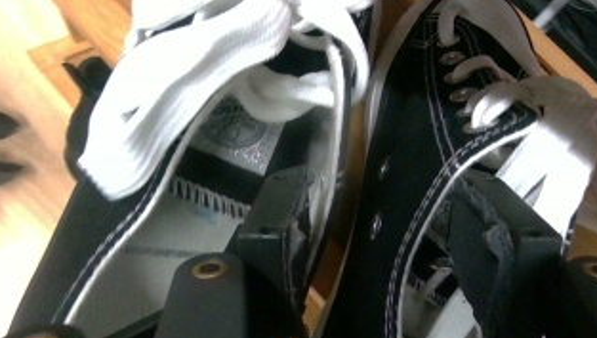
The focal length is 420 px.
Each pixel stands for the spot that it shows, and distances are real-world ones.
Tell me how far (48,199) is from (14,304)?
8.0 cm

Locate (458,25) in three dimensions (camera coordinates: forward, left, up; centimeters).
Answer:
(17.6, -7.0, 6.2)

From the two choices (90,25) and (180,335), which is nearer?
(180,335)

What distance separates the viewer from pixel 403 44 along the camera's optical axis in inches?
7.20

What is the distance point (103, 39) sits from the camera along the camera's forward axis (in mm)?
187

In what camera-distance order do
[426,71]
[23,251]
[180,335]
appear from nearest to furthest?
[180,335] < [426,71] < [23,251]

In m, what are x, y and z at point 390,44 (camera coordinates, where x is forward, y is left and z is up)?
(0.191, -0.043, 0.058)

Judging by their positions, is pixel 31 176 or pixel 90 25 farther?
pixel 31 176

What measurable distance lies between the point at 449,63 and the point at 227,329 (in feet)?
0.450

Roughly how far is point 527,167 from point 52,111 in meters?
0.385

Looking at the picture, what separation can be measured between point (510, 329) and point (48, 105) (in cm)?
40.0

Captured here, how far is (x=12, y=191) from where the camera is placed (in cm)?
33.8

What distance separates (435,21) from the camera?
17.8 cm

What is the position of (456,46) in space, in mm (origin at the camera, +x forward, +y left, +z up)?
(166, -65, 50)

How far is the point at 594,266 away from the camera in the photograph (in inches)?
2.63

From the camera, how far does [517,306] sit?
72 mm

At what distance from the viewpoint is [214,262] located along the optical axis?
0.075m

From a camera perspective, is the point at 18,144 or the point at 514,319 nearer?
the point at 514,319

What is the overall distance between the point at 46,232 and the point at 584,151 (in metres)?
0.354

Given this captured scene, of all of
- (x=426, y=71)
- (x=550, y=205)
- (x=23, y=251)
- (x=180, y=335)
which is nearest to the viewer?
(x=180, y=335)

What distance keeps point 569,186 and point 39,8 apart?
465 mm

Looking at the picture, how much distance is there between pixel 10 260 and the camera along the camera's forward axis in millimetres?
318

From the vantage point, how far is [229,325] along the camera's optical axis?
60 mm
